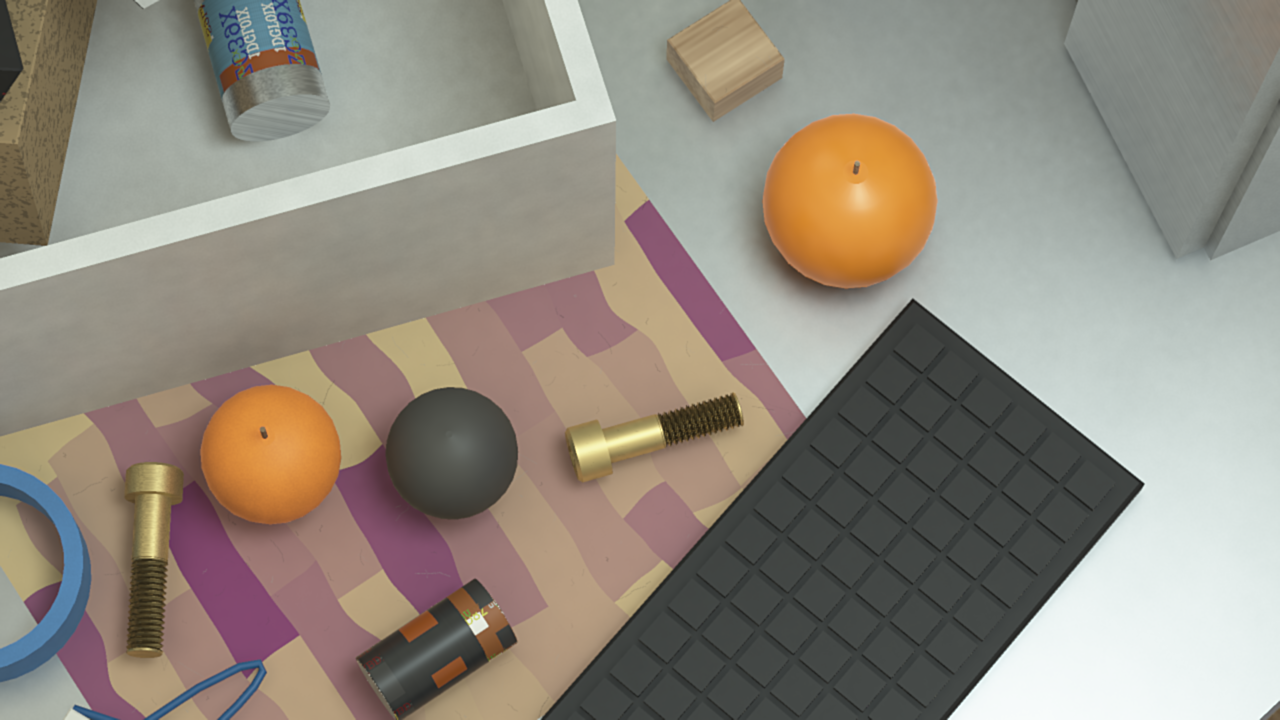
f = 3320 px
How far does the battery near [437, 649] lie from the point of view of this shot, in m? The camera is 1.39 meters from the battery near [437, 649].
How far is the spot at [368, 175] from me, looking through this camera, in m? Its depth is about 1.31 meters.
Report the depth value at the block near [725, 58]. [m] About 1.48 meters from the camera.
Distance of the bolt near [150, 551] from the lens, in m? I'd estimate 1.41 meters.
So how far away from us is the ball near [451, 453] in this picture, in m? It's about 1.39 meters away.
Distance of the spot at [769, 23] from the lens, in m? Roughly 1.51 meters from the viewpoint.
how far away is the spot at [404, 255] from the camera in this shot
[m] Estimated at 1.39 meters.
